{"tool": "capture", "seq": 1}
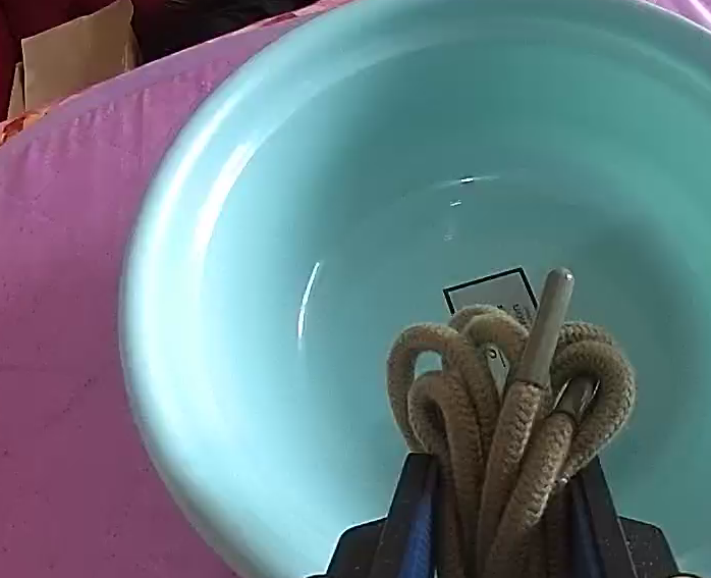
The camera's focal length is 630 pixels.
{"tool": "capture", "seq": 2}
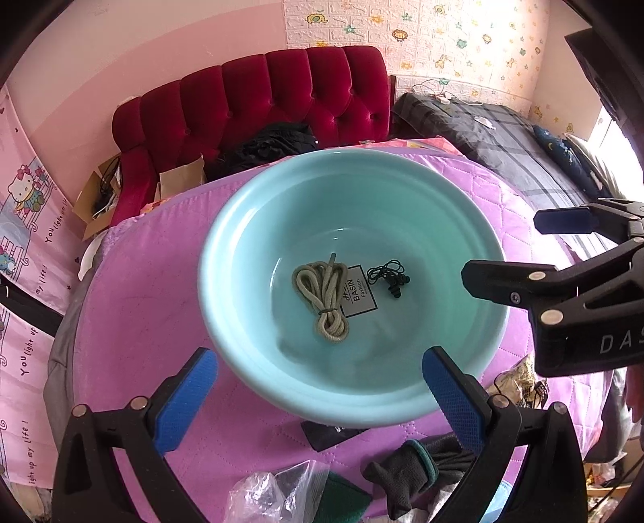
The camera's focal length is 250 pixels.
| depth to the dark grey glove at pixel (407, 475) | 5.7 in |
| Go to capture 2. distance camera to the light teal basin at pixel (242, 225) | 9.1 in |
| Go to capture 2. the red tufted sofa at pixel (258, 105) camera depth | 31.5 in |
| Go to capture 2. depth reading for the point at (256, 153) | 31.1 in |
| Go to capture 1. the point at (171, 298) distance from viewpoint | 8.3 in |
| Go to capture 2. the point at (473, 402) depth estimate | 2.5 in |
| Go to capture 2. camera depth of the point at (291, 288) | 10.7 in |
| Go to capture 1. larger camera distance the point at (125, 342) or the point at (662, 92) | the point at (662, 92) |
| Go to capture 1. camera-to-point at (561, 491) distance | 3.9 in |
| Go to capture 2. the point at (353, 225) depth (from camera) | 11.9 in |
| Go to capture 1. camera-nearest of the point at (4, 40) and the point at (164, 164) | the point at (164, 164) |
